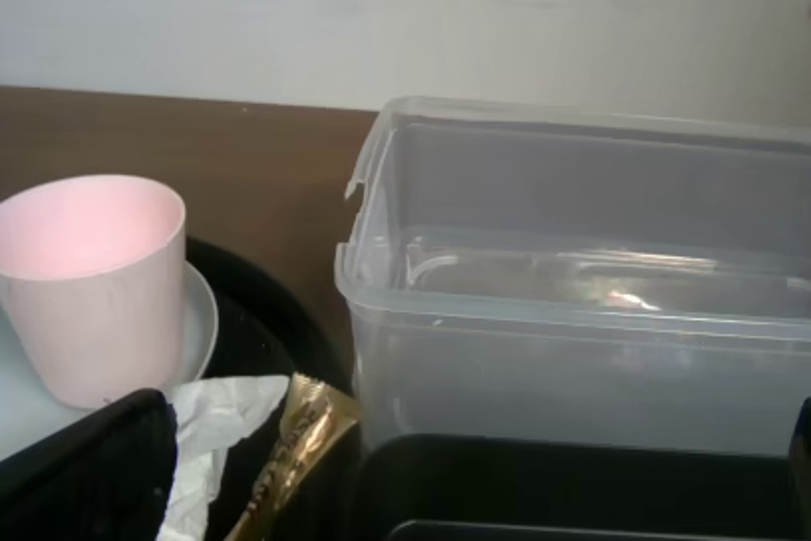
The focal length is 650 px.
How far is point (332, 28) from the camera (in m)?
0.58
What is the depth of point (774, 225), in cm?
42.6
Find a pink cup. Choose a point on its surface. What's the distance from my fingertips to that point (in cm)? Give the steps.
Where the fingertips would meet: pixel (477, 426), depth: about 9.5 cm
Pink cup: pixel (80, 241), depth: about 29.4 cm
Forward = object depth - fingertip depth = 29.4 - 9.5 = 19.9 cm
Right of the fingertips: about -18.3 cm
Down from the fingertips: about -1.1 cm
Total distance = sqrt(forward^2 + right^2 + down^2) = sqrt(19.9^2 + (-18.3)^2 + (-1.1)^2) = 27.1 cm
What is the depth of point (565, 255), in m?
0.43
